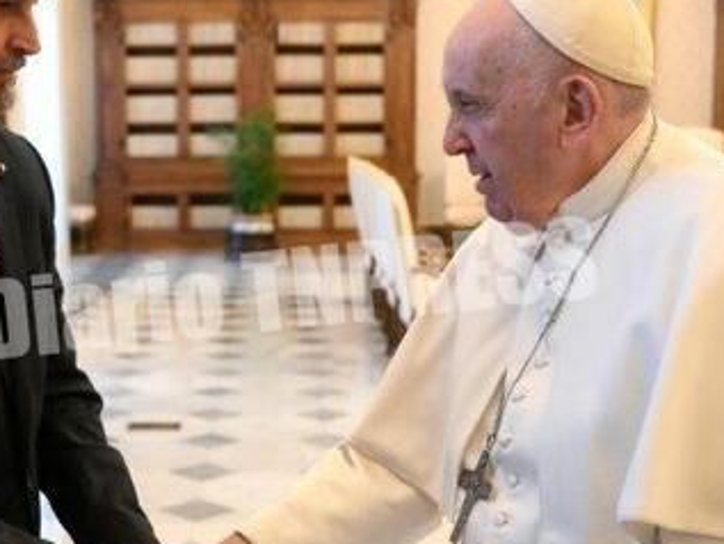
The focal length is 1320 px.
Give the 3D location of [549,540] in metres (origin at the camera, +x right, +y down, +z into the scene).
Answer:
(0.23, 0.33, 1.66)

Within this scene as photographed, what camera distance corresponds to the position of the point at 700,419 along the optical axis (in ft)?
5.12

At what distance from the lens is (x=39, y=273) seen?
6.47 ft

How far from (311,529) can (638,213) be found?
2.40ft

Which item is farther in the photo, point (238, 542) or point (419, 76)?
point (419, 76)

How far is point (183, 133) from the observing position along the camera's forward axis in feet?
44.4

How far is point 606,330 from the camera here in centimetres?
169

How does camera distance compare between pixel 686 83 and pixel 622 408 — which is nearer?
pixel 622 408

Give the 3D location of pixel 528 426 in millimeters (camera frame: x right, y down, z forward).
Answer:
(219, 203, 1751)

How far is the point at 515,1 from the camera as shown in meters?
1.69

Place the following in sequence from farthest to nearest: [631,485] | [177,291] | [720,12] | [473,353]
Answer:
[720,12] → [177,291] → [473,353] → [631,485]

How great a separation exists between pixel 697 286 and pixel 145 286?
33.3ft

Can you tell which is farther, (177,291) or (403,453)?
(177,291)

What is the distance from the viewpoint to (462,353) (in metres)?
1.96

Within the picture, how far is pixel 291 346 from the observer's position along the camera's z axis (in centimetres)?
914

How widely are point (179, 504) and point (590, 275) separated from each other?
386cm

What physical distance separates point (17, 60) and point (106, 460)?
71 cm

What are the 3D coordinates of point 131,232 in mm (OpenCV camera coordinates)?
(-2386, -414, 13581)

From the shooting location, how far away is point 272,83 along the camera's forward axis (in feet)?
44.1

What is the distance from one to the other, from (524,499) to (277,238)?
11754mm

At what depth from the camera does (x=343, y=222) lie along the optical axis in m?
13.7

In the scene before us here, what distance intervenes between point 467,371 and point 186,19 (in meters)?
11.8

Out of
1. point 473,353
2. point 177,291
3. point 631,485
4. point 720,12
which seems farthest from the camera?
point 720,12
